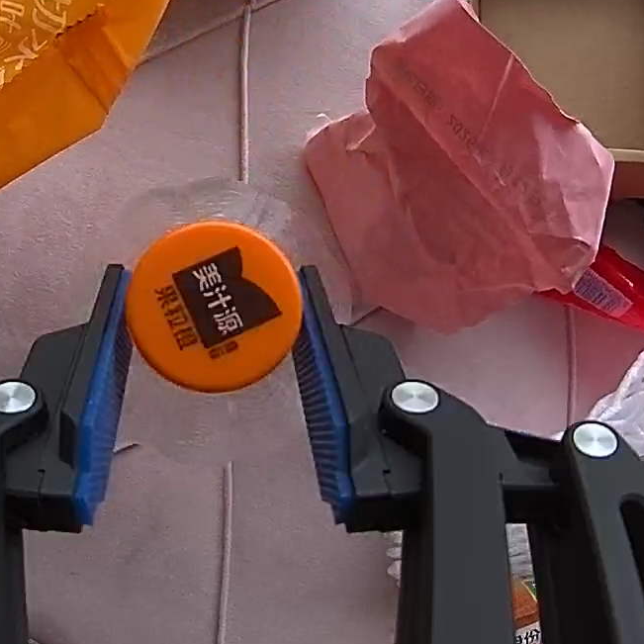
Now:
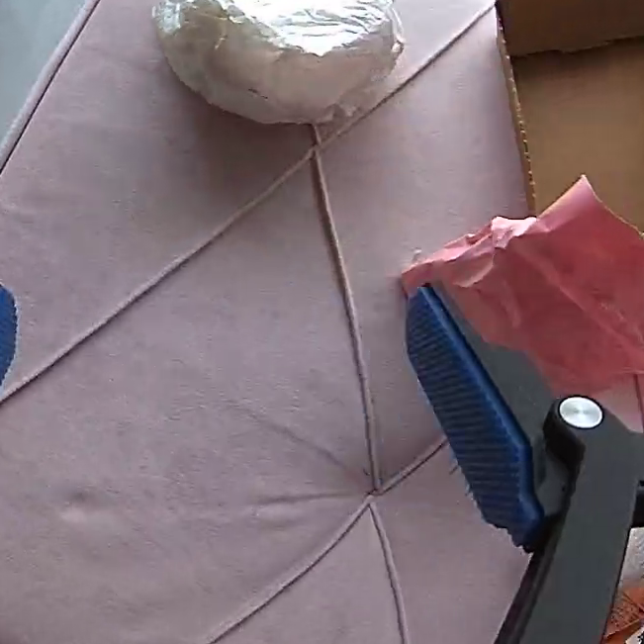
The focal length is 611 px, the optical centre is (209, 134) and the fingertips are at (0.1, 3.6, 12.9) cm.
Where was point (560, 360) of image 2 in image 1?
[450, 257]
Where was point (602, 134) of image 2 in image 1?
[573, 55]
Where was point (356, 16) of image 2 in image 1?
out of view
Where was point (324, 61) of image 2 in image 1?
out of view
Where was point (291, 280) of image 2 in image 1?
[189, 128]
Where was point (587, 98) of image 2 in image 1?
[561, 17]
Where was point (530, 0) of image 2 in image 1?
out of view
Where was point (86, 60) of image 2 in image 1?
out of view
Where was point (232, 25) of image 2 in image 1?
out of view
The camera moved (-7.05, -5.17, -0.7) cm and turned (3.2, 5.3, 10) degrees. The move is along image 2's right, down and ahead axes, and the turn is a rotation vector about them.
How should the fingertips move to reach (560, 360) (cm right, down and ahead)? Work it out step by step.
Match in image 1: (450, 257)
Lens distortion: too large to triangulate
Estimated depth ≈ 19.0 cm
Right of the camera ≈ 13.2 cm
Down from the camera ≈ 8.5 cm
Offset = (right, down, depth) - fingertips = (13.2, 8.5, 19.0) - (0.1, 3.6, 12.9) = (13.1, 4.9, 6.1) cm
Between the fingers? no
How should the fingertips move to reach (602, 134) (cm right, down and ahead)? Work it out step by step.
Match in image 1: (573, 55)
Lens distortion: too large to triangulate
Estimated depth ≈ 27.6 cm
Right of the camera ≈ 20.9 cm
Down from the camera ≈ 0.0 cm
Offset = (right, down, depth) - fingertips = (20.9, 0.0, 27.6) - (0.1, 3.6, 12.9) = (20.8, -3.6, 14.7) cm
Between the fingers? no
